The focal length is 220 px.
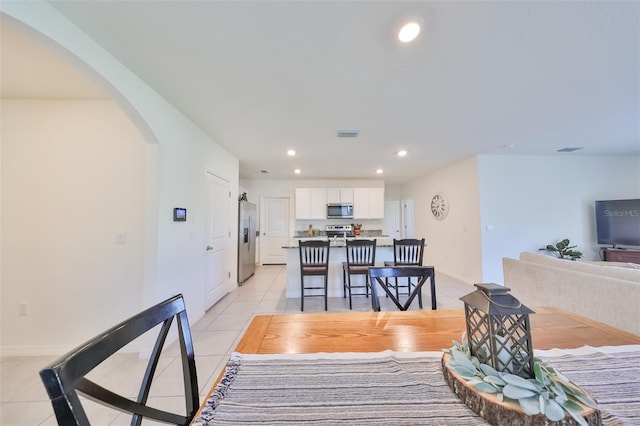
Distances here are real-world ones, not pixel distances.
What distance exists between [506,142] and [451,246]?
2338 mm

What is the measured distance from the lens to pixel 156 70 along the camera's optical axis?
6.09ft

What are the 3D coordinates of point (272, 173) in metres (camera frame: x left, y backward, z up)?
(1.19, -5.62, 0.99)

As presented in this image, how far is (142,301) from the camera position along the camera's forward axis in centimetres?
218

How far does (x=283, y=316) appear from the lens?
115cm

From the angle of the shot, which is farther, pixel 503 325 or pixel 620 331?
pixel 620 331

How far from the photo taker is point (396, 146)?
145 inches

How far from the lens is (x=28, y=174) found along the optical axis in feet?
7.09

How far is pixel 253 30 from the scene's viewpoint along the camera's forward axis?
1473mm

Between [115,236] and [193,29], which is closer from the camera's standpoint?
[193,29]

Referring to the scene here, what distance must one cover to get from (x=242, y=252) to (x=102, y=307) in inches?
90.1

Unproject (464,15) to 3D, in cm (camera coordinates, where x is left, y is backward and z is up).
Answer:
(-88, -137, 120)

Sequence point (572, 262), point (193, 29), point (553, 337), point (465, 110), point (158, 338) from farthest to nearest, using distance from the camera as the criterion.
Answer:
point (465, 110), point (572, 262), point (193, 29), point (553, 337), point (158, 338)

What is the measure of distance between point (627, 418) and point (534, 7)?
6.43 feet

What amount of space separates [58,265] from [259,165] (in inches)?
130

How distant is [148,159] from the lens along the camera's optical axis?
86.0 inches

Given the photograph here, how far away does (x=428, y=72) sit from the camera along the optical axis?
1.88 meters

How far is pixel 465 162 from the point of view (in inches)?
177

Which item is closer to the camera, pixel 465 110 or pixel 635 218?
pixel 465 110

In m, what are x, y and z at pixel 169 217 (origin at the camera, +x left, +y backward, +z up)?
(1.55, -2.32, -0.05)

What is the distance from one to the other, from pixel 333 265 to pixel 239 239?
1.88 meters

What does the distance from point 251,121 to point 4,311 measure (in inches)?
119

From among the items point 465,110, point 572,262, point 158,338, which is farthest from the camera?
point 465,110
